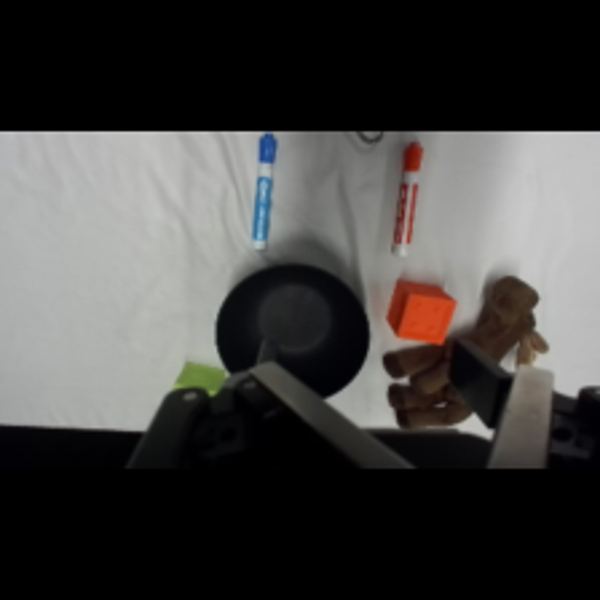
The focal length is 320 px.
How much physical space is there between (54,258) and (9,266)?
60mm

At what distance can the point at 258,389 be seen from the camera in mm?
103

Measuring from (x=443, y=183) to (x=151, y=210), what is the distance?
33.8 centimetres

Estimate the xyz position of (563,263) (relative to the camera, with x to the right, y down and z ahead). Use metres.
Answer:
(0.322, -0.050, 0.397)

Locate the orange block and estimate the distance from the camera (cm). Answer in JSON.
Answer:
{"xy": [421, 312], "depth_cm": 36.9}

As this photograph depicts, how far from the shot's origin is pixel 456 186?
36.8 cm

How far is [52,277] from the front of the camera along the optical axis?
0.406 metres

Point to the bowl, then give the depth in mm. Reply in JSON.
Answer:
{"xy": [293, 325], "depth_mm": 421}

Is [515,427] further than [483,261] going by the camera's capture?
No

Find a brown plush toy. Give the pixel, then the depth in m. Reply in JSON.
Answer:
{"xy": [432, 379], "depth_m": 0.420}

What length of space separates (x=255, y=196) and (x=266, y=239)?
49 millimetres

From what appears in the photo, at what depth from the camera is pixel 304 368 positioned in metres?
0.429

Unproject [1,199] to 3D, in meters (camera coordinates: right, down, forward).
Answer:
(-0.348, -0.122, 0.376)

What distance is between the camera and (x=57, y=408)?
1.542ft

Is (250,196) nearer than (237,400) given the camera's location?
No

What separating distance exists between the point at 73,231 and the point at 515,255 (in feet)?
1.751

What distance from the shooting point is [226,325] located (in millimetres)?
377

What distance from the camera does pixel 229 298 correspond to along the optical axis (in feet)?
1.169

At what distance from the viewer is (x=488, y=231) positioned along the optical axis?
38.5cm

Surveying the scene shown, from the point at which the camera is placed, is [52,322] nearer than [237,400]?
No
